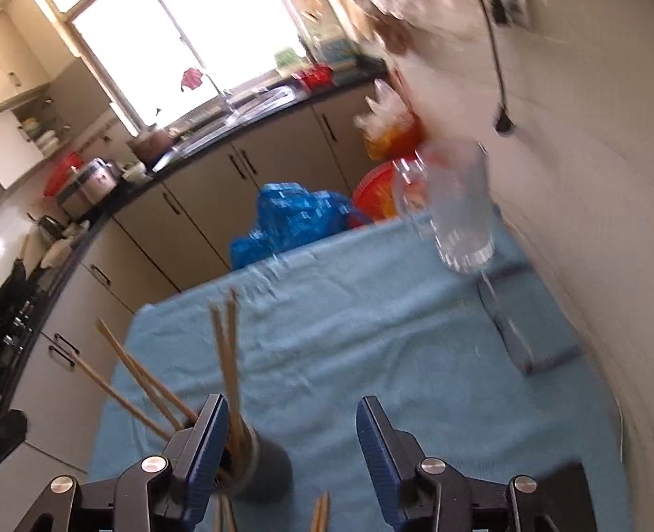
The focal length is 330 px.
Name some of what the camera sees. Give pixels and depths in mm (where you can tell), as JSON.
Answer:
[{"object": "clear glass mug", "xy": [461, 212]}, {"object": "cup", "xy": [263, 468], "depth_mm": 233}]

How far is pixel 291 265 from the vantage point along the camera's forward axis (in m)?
0.524

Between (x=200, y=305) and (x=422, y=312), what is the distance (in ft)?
1.229

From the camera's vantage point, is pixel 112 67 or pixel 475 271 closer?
pixel 475 271

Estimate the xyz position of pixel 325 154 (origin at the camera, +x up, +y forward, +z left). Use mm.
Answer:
(477, 1333, -3)

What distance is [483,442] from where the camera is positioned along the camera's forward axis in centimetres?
24.3

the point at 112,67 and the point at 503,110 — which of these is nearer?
the point at 503,110

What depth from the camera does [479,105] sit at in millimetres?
566

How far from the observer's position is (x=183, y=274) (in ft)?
5.484

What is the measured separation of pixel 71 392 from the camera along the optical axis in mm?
823

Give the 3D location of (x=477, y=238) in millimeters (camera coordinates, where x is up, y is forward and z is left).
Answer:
(40, 374, -187)

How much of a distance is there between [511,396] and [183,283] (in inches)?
69.39

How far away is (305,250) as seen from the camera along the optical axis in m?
0.539

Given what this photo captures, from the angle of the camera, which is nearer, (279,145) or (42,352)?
(42,352)

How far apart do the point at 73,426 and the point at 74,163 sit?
1473mm

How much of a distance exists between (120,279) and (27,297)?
18.61 inches

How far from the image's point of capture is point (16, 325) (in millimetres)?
781

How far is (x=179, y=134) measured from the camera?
65.07 inches
